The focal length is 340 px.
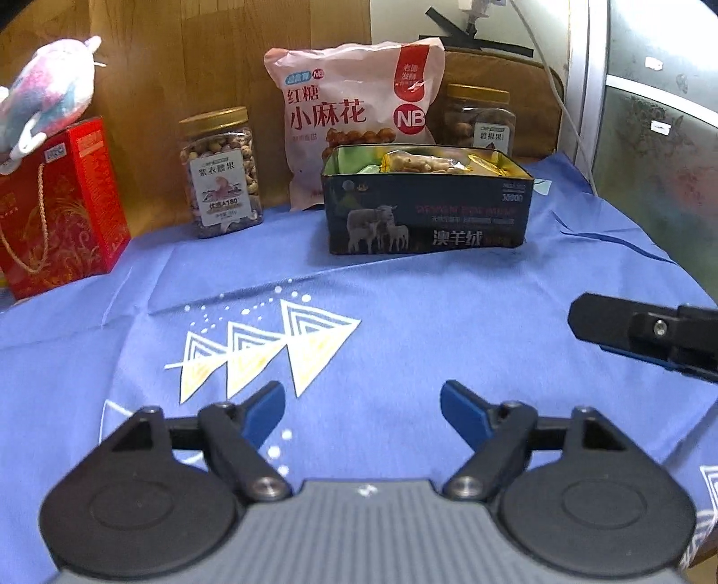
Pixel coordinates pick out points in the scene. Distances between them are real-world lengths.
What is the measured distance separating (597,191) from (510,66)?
0.961ft

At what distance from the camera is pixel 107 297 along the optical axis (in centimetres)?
27.7

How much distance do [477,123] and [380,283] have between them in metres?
0.284

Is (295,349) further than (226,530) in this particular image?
Yes

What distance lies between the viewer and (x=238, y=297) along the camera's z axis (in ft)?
0.884

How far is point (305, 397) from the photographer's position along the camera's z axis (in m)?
0.196

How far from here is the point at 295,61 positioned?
0.331 m

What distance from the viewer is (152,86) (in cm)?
30.9

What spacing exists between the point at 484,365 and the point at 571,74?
638 millimetres

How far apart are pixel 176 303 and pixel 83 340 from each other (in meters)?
0.107

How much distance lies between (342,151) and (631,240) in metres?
0.406

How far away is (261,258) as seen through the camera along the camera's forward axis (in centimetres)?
32.6

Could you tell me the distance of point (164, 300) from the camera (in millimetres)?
268

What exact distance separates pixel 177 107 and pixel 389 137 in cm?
29.8

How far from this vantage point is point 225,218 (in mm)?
378

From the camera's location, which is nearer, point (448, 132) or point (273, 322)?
point (273, 322)

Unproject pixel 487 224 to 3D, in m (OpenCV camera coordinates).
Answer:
(0.116, -0.081, 0.303)

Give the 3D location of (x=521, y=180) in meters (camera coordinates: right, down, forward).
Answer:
(0.143, -0.119, 0.272)

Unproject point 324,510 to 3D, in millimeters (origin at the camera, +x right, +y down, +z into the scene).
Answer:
(-8, 37, 52)

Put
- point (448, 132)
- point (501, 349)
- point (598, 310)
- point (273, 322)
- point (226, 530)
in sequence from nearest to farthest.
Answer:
point (226, 530), point (598, 310), point (501, 349), point (273, 322), point (448, 132)

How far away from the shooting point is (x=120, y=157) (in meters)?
0.349

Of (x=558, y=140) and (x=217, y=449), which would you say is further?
(x=558, y=140)

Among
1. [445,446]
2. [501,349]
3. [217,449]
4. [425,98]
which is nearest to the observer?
[217,449]
